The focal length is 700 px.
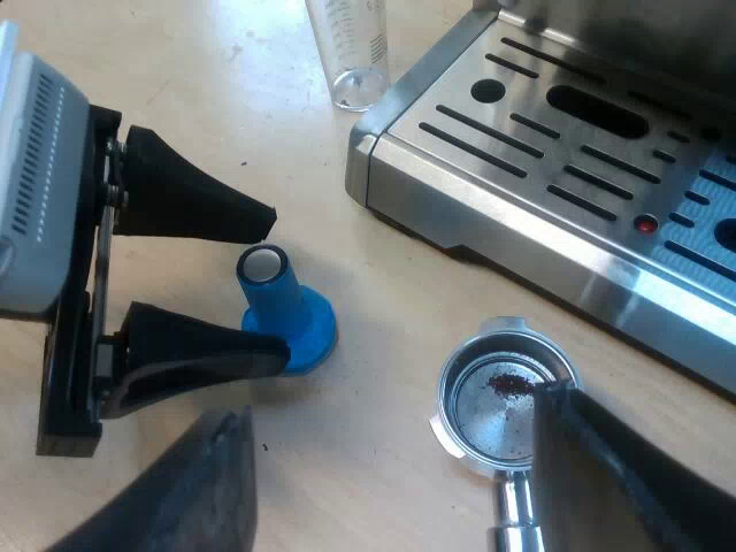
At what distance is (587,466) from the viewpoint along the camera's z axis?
0.10m

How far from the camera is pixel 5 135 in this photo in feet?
0.70

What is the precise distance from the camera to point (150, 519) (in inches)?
3.30

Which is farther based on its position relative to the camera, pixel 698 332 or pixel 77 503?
pixel 77 503

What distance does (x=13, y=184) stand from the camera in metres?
0.22

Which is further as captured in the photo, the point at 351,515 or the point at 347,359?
the point at 347,359

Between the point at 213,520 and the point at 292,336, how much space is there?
0.26 m

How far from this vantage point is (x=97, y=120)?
31.0cm

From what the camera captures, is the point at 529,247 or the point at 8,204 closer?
the point at 8,204

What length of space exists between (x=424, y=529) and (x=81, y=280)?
0.18 m

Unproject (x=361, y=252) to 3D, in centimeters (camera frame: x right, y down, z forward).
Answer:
(-1.0, -2.1, 40.8)

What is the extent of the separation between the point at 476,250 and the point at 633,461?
0.28m

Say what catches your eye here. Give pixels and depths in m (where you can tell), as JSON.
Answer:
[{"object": "metal holder", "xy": [500, 397], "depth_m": 0.303}, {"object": "espresso machine", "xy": [552, 174], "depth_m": 0.352}, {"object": "measuring glass", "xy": [351, 51]}, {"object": "blue tamper", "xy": [281, 305], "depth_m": 0.334}]

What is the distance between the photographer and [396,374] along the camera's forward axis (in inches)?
14.34

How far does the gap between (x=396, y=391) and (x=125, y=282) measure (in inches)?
6.90

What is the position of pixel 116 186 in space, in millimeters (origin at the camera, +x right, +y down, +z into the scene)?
(-114, -45, 309)

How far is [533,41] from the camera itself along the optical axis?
1.324 feet

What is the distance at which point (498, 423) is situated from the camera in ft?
0.98
